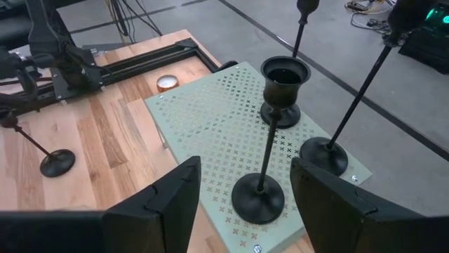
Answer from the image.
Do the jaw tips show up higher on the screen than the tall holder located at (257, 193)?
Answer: Yes.
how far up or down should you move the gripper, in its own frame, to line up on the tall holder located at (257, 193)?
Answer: Down: 0.120 m.
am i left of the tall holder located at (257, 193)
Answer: Yes.
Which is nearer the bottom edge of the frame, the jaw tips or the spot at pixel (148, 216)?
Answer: The spot at pixel (148, 216).
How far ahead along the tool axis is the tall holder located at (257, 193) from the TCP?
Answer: 0.140 m.
